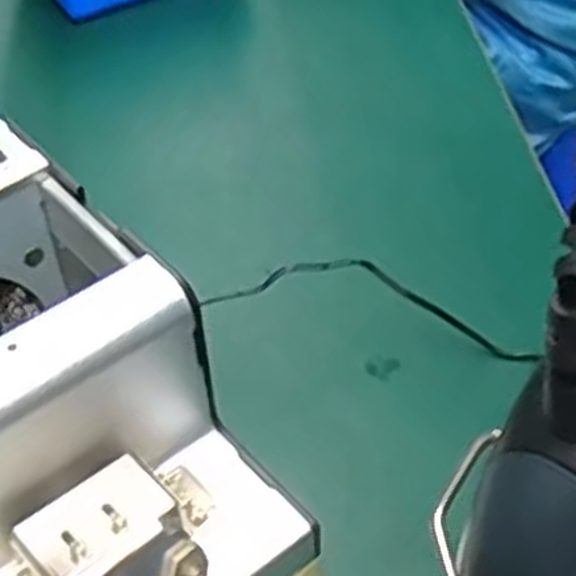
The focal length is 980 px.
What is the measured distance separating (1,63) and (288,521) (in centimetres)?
43.2

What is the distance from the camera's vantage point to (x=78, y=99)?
2.006 ft

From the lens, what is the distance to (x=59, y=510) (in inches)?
11.58

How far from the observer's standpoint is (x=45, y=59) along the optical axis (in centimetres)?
64.4

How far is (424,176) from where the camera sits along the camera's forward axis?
566 millimetres

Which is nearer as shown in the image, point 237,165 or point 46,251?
point 46,251

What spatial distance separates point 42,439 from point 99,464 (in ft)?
0.079

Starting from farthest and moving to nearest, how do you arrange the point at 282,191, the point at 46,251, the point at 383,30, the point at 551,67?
the point at 551,67 > the point at 383,30 > the point at 282,191 > the point at 46,251

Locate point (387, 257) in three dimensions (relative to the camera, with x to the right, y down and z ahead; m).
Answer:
(0.052, -0.016, 0.522)

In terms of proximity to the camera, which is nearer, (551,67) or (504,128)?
(504,128)

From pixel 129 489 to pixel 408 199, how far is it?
0.302 m

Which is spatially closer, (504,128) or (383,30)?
(504,128)

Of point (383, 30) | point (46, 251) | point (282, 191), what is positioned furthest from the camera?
point (383, 30)

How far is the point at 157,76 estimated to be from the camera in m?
0.637

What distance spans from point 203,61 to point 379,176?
0.530 ft

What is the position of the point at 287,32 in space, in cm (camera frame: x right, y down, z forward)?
(0.0, -16.9, 67.5)

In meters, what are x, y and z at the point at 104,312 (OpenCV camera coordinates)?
(-0.055, 0.007, 0.296)

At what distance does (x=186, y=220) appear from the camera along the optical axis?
0.536 m

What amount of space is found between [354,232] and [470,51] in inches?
6.75

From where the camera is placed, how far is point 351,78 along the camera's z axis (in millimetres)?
633

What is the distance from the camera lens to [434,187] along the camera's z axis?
560 millimetres

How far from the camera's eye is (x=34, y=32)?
66.6 cm

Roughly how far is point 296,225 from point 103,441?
0.803 feet
